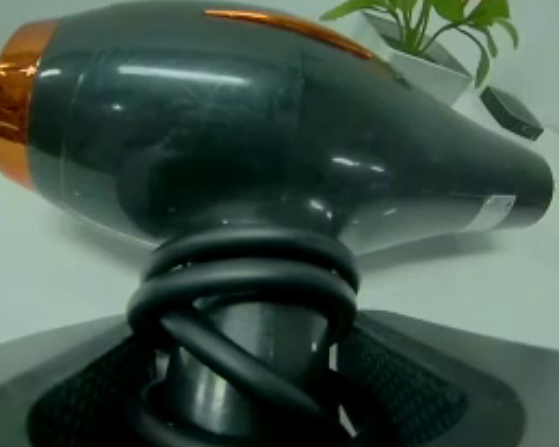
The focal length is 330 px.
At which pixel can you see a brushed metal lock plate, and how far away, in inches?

No brushed metal lock plate visible.

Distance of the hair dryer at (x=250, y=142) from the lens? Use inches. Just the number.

2.9

